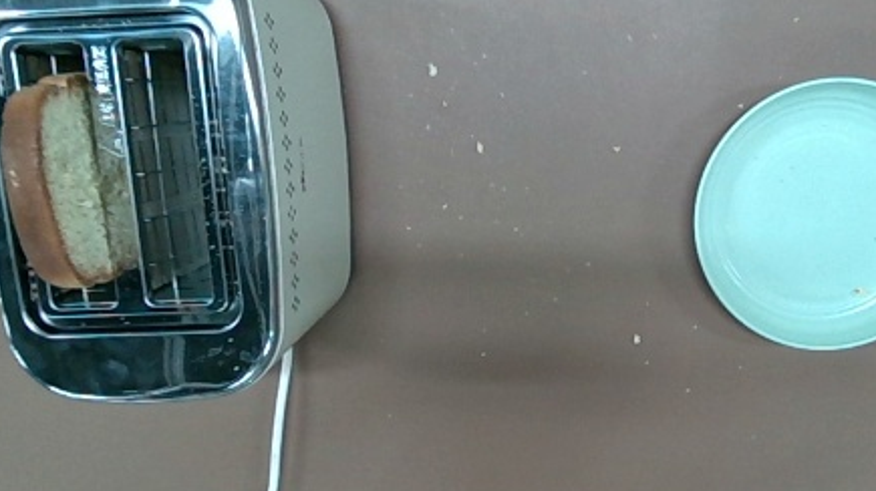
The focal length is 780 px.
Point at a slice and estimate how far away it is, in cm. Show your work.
Pixel: (67, 182)
Edge pixels: (48, 78), (84, 286)
Span in the image = √((84 - 48)² + (286 - 78)²) = 211 px
Physical span ≈ 10.2 cm
Depth = focal length × physical span / span in the image = 780 × 10.2 / 211 = 37.7 cm
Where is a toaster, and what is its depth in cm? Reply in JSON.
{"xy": [206, 55], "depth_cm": 38.9}
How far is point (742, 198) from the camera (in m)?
0.57
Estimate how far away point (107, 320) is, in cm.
41.2
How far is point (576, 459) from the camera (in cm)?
62.0
